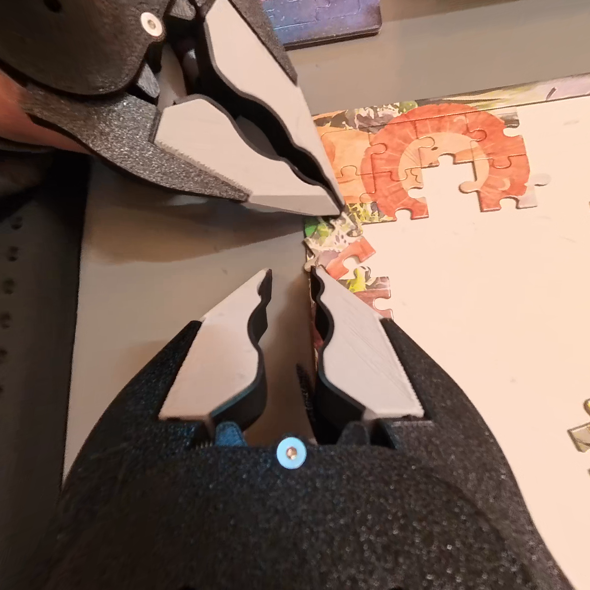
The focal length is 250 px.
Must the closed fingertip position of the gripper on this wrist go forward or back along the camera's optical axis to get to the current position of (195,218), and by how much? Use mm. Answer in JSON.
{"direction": "forward", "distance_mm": 20}

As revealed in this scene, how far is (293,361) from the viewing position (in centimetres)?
15.1

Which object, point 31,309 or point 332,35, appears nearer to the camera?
point 31,309

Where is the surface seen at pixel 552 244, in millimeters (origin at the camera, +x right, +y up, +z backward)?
(152, 30, -145)

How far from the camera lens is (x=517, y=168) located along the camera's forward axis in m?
0.154

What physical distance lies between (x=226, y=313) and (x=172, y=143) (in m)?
0.068

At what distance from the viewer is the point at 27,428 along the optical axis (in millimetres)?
146

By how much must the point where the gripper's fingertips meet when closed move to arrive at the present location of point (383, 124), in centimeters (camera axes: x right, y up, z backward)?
(6.1, 10.1, -1.6)

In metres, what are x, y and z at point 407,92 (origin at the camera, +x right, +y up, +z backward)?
(0.077, 0.139, -0.170)

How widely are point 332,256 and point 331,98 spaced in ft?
0.381

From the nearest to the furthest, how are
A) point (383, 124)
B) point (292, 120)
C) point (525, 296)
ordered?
point (292, 120), point (525, 296), point (383, 124)

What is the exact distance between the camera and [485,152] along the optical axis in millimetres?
157

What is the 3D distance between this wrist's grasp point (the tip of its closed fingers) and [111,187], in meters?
0.153

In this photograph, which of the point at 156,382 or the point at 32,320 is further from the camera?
the point at 32,320

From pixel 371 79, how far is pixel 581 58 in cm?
13.2

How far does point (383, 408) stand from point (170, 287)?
152 millimetres

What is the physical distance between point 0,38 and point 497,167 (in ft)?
0.734

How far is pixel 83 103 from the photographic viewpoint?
79mm

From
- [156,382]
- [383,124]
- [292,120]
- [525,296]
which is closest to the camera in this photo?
[156,382]

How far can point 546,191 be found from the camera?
0.150m

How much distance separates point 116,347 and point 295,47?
250mm

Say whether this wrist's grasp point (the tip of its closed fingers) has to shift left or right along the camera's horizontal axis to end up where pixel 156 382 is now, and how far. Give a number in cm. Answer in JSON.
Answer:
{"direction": "left", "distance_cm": 3.9}

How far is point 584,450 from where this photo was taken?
0.420ft

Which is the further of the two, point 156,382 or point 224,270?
point 224,270

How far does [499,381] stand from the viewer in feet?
0.451

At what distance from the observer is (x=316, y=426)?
0.472ft

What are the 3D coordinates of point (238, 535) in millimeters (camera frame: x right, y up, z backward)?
(-9, -40, -41)
